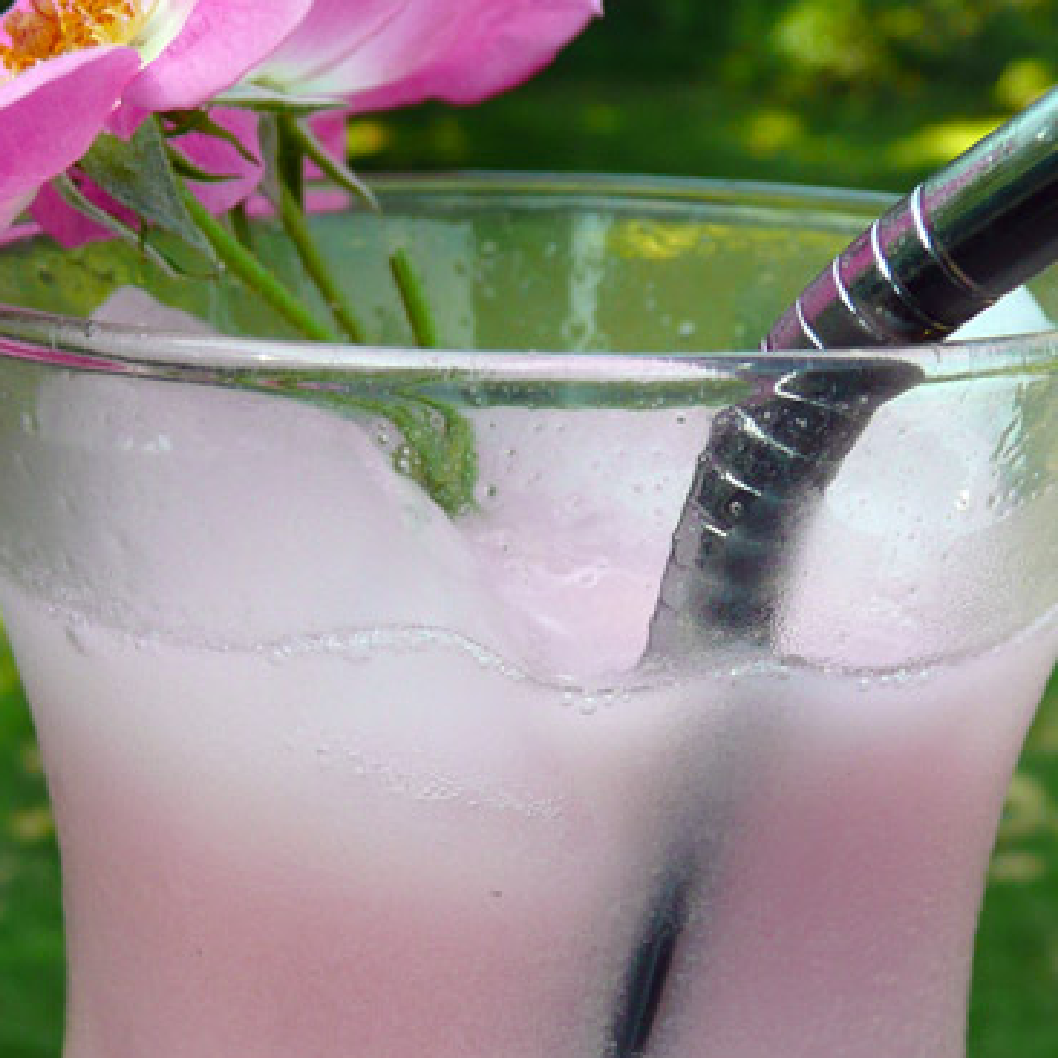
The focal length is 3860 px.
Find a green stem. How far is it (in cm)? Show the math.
Location: (309, 243)
Opposite edges: (281, 125), (358, 344)
Span in the image = √((358 - 281)² + (344 - 125)²) = 232 px
Physical span ≈ 1.5 cm
Depth = focal length · physical span / span in the image = 3860 · 1.5 / 232 = 25.0 cm
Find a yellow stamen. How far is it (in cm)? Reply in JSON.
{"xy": [67, 18], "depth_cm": 23.5}
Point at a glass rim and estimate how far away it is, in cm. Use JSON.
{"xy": [549, 367], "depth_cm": 21.5}
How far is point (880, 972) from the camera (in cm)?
24.5
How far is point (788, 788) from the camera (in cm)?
23.4
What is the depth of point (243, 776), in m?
0.23
